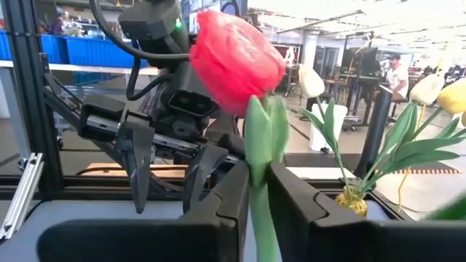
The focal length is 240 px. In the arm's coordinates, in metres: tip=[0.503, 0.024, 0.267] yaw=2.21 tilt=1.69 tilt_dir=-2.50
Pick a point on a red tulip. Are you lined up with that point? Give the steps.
Red tulip: at (237, 60)
Spot straight below the gripper: (259, 173)
Offset right in the image ≈ -0.014 m
Offset up in the image ≈ 0.005 m
Image right, in the arm's axes = (cos(yaw), sin(yaw)) = (cos(2.21), sin(2.21)) = (-0.597, 0.803)
Image up, in the arm's axes = (-sin(yaw), cos(yaw)) = (-0.803, -0.597)
Move = offset right × image right + offset up × image up = -0.014 × (-0.597, 0.803) + 0.005 × (-0.803, -0.597) = (0.004, -0.014) m
New position = tip + move = (0.503, 0.024) + (0.004, -0.014) = (0.507, 0.010) m
Distance to move = √(0.004² + (-0.014)²) = 0.015 m
Lined up (within 0.02 m)? 0.015 < 0.02, so yes
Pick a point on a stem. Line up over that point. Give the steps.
Stem: at (426, 123)
Spot straight below the gripper: (259, 173)
Offset right in the image ≈ 0.234 m
Offset up in the image ≈ 0.195 m
Image right, in the arm's axes = (cos(yaw), sin(yaw)) = (cos(2.21), sin(2.21)) = (-0.597, 0.803)
Image up, in the arm's axes = (-sin(yaw), cos(yaw)) = (-0.803, -0.597)
Move = offset right × image right + offset up × image up = 0.234 × (-0.597, 0.803) + 0.195 × (-0.803, -0.597) = (-0.296, 0.071) m
New position = tip + move = (0.503, 0.024) + (-0.296, 0.071) = (0.207, 0.095) m
Distance to move = √((-0.296)² + 0.071²) = 0.304 m
Lined up before the move (within 0.02 m)? 0.304 ≥ 0.02, so no
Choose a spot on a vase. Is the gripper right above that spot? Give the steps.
Vase: at (350, 200)
Spot straight below the gripper: (259, 173)
Offset right in the image ≈ 0.192 m
Offset up in the image ≈ 0.261 m, ignoring height (the point only appears below the landing spot because of the viewpoint)
Image right, in the arm's axes = (cos(yaw), sin(yaw)) = (cos(2.21), sin(2.21)) = (-0.597, 0.803)
Image up, in the arm's axes = (-sin(yaw), cos(yaw)) = (-0.803, -0.597)
Move = offset right × image right + offset up × image up = 0.192 × (-0.597, 0.803) + 0.261 × (-0.803, -0.597) = (-0.324, -0.002) m
New position = tip + move = (0.503, 0.024) + (-0.324, -0.002) = (0.179, 0.022) m
Distance to move = √((-0.324)² + (-0.002)²) = 0.324 m
Lined up (within 0.02 m)? 0.324 ≥ 0.02, so no
